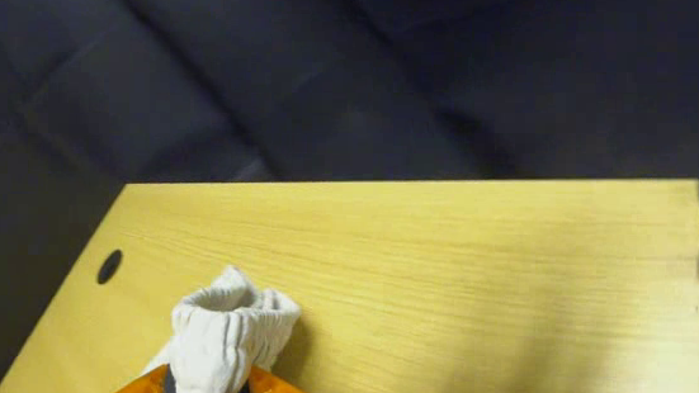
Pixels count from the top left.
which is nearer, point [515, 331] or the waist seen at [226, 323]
waist seen at [226, 323]
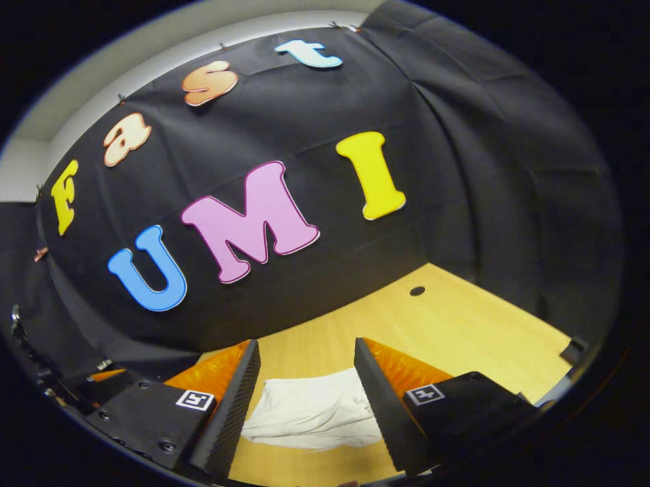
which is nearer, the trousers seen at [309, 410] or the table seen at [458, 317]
trousers
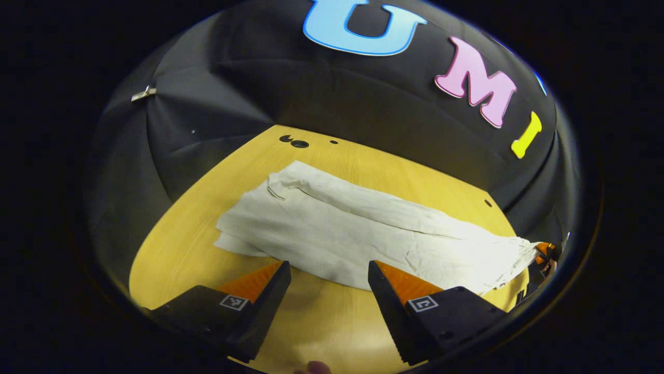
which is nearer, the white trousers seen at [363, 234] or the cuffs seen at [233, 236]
cuffs
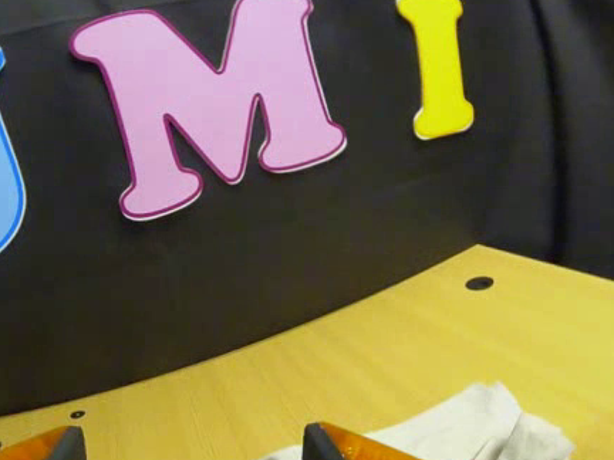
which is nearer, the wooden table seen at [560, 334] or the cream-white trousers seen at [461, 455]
cream-white trousers
